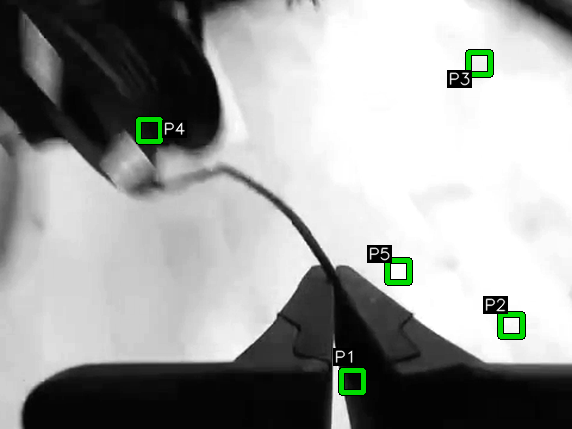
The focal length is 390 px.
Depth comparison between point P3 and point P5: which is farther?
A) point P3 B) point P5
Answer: A
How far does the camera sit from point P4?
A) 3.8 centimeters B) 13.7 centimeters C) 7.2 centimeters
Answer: B
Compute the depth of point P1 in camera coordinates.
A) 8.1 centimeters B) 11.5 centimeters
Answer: A
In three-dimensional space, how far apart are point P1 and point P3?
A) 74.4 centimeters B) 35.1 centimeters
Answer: B
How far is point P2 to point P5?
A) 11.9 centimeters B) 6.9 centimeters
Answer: B
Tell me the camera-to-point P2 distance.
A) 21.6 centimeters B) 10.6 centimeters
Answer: A
